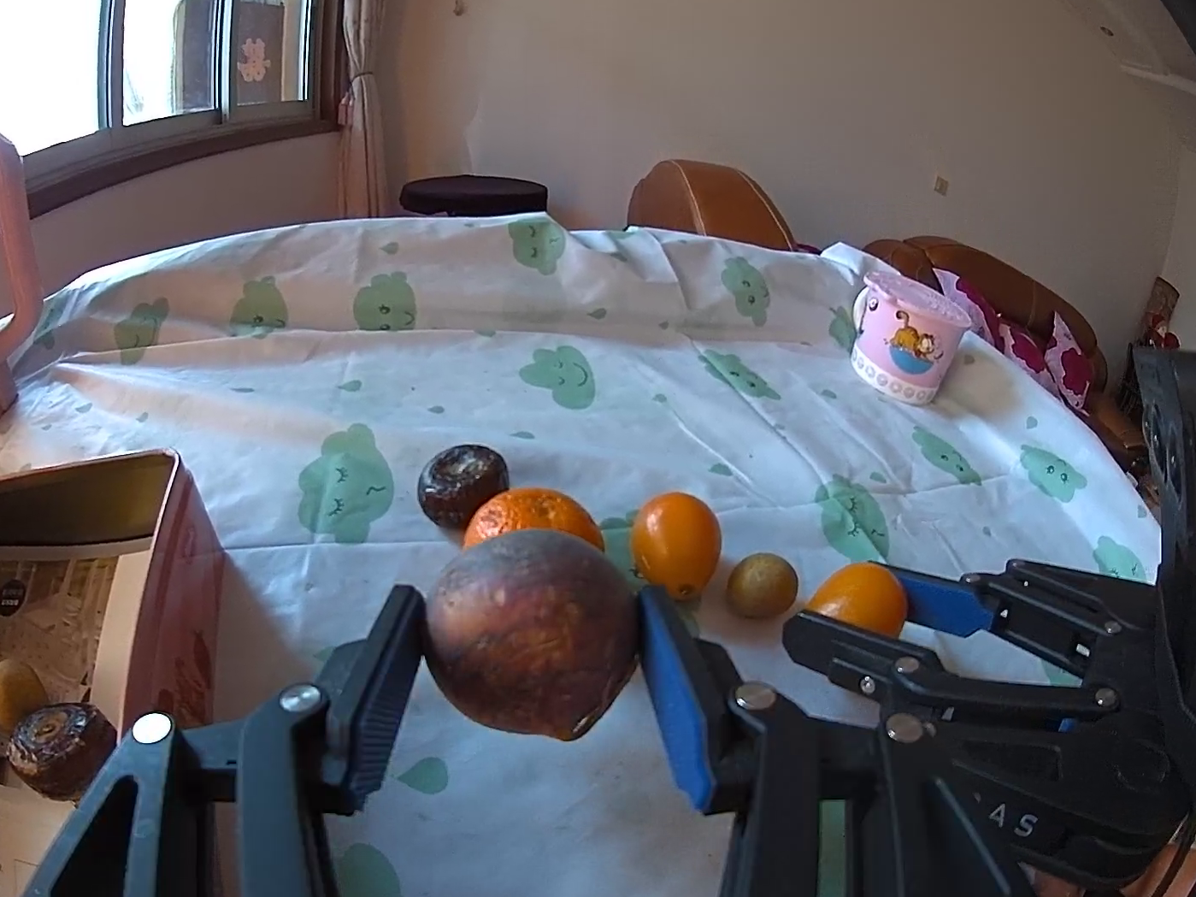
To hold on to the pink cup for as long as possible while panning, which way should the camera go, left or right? right
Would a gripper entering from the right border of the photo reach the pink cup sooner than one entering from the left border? yes
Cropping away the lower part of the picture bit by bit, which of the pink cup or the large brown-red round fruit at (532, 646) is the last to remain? the pink cup
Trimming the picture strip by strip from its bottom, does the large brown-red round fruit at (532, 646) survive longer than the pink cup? no
